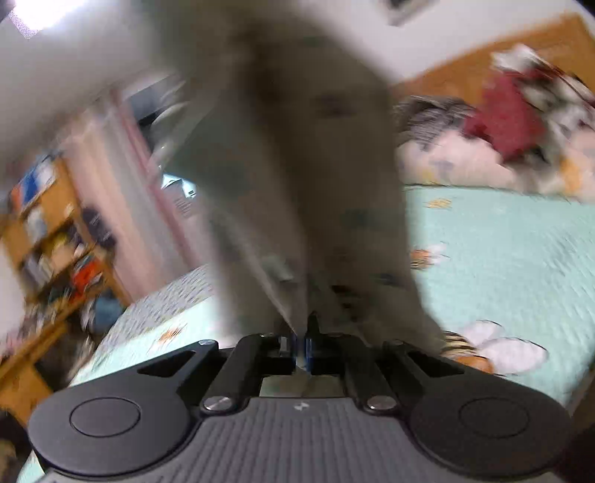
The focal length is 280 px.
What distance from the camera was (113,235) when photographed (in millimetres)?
2082

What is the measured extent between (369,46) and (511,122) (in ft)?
5.301

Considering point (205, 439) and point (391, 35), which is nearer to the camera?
point (205, 439)

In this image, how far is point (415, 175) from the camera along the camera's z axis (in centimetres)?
102.2

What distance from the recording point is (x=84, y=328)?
1784 mm

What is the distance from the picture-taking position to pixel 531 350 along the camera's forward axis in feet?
0.741

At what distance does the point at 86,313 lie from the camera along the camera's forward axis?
1.812m

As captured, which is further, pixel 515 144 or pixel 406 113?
pixel 406 113

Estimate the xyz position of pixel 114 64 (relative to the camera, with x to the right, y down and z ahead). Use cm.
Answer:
(-169.9, -174.6, 162.2)

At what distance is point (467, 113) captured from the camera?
781mm

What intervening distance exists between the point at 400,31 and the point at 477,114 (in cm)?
117.5

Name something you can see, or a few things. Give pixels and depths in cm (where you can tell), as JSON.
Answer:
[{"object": "mint-green bed", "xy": [501, 253], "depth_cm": 41.6}, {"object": "grey garment", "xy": [297, 167]}]

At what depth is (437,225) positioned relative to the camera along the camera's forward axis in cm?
65.9

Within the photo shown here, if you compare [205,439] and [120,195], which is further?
[120,195]

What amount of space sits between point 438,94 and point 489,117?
2.790 ft

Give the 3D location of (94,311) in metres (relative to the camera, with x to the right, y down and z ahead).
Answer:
(-1.760, 0.475, 1.850)

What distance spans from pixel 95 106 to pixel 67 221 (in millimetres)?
1186

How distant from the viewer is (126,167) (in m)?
2.098
